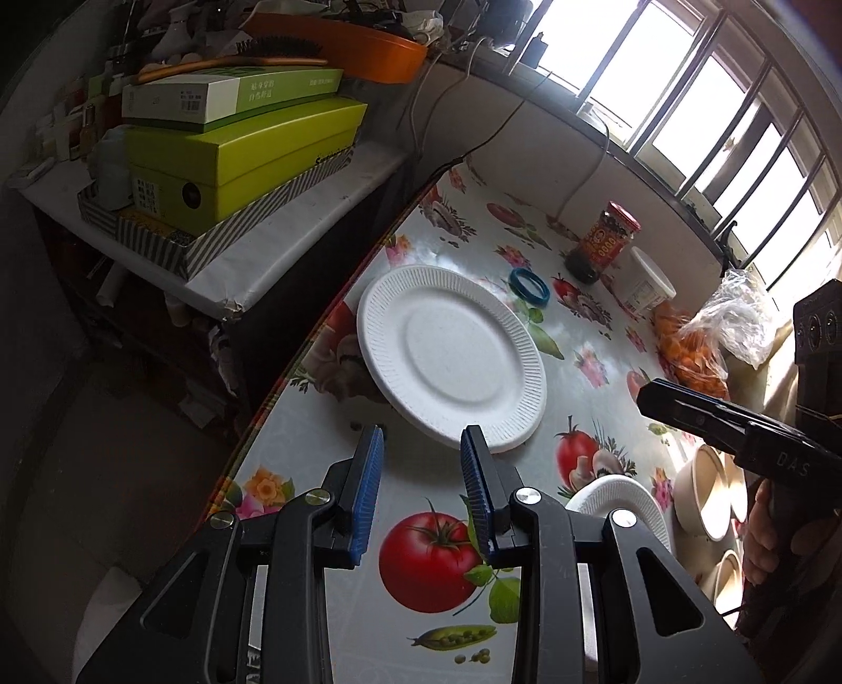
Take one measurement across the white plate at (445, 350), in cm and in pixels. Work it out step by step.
Real span ≈ 17.1 cm
Opposite edges: (375, 281), (529, 435)
Apparent span = √((529 - 375)² + (435 - 281)²) = 218 px
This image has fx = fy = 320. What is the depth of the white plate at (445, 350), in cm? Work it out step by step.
Depth = focal length × real span / apparent span = 320 × 17.1 / 218 = 25.1 cm
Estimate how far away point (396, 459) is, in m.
0.201
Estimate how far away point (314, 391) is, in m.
0.203
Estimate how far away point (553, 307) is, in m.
0.380
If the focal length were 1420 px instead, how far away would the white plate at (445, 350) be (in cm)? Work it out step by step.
Depth = focal length × real span / apparent span = 1420 × 17.1 / 218 = 111.4 cm
